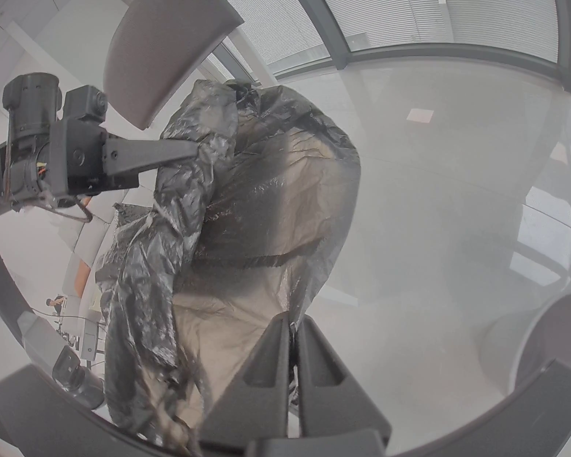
<question>Can you tell how far the surface at <386, 278> is from the camera? Roughly is fine. Tell me briefly.</question>
<answer>Its depth is about 0.48 m.</answer>
<question>What's the distance to the surface at <360, 224> from the camera position? Roughly is fine. Tell me briefly.</question>
<answer>Depth: 0.59 m.</answer>
<question>So how far away from us is the surface at <435, 99> in this picture? Roughly is fine. Tell me briefly.</question>
<answer>The depth is 0.56 m.</answer>
<question>Where along the depth axis is the surface at <364, 77>, counting from the camera? Roughly is fine. Tell me briefly.</question>
<answer>About 0.88 m.</answer>
<question>the depth at the surface at <224, 52>? Roughly is fine. Tell me briefly.</question>
<answer>About 1.62 m.</answer>
